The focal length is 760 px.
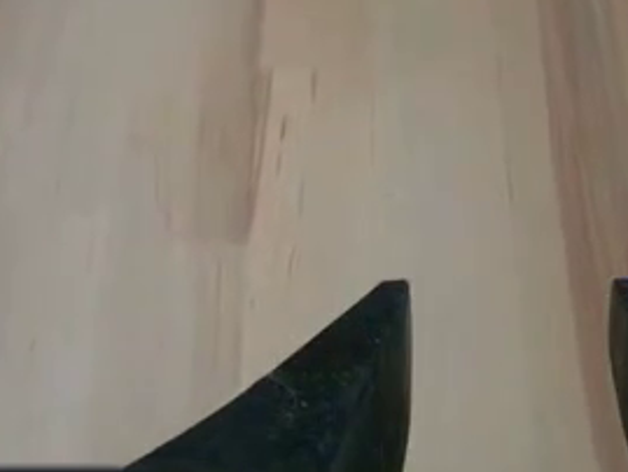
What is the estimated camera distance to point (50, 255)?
0.266 m

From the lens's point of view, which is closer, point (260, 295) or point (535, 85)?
point (260, 295)

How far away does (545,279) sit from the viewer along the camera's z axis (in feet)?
0.855

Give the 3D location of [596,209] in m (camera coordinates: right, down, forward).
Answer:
(0.105, -0.010, 0.271)

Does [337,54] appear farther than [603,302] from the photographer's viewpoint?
Yes

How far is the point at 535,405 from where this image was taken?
0.243 m

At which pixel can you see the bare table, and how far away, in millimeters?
(500, 335), 253 millimeters

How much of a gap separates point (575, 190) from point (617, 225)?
0.067 ft

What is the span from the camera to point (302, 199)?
0.899 feet

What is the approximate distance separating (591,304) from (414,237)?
0.218 feet

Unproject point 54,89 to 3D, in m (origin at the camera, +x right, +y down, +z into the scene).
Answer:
(-0.092, -0.053, 0.292)

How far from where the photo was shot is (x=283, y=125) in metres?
0.286

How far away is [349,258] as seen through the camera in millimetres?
265

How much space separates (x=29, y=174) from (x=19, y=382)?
71mm

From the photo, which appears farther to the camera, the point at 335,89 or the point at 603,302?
the point at 335,89

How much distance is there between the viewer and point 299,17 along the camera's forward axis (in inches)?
12.08

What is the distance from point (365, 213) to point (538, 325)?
0.072m

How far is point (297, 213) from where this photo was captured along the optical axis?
0.272 metres
